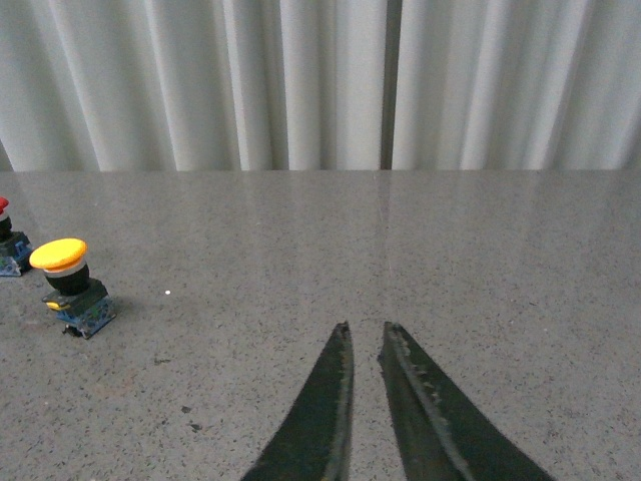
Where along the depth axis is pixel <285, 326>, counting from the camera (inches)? Approx. 13.4 in.
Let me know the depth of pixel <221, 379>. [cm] Approx. 29.1 cm.
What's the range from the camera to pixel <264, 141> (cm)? Approx. 69.1 cm.
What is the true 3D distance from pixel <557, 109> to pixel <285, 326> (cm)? Approx. 56.4 cm.
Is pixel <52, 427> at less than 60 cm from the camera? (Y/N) Y.
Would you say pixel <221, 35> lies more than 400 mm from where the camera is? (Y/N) Y.
